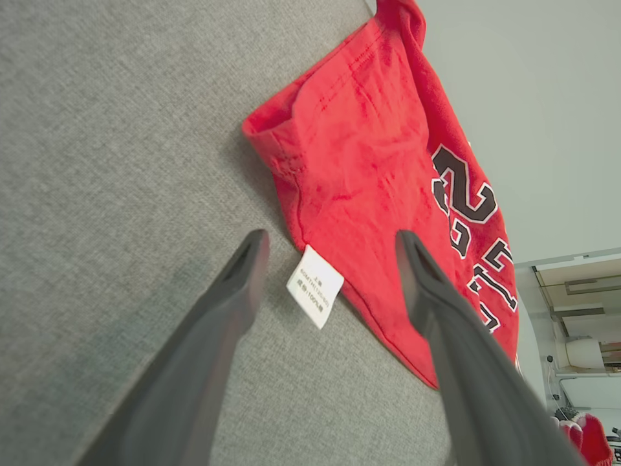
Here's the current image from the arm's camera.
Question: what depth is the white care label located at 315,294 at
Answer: 13.8 cm from the camera.

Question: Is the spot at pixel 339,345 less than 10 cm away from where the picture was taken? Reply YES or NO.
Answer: NO

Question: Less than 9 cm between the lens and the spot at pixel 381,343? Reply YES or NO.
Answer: NO

